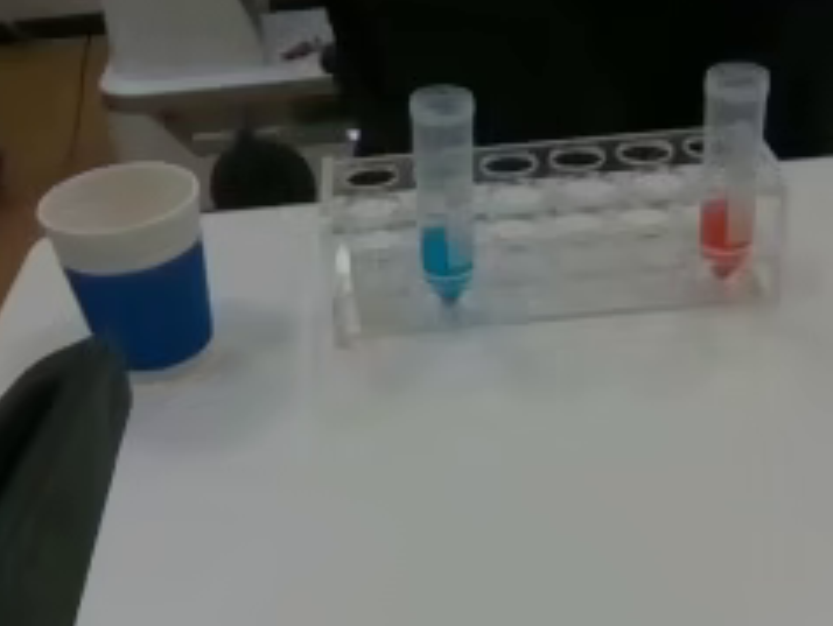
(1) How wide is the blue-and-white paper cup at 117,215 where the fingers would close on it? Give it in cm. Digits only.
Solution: 6.6
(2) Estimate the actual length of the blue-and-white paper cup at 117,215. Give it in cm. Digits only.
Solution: 10.6
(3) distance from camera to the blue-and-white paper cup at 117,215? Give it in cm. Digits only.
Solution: 57.2
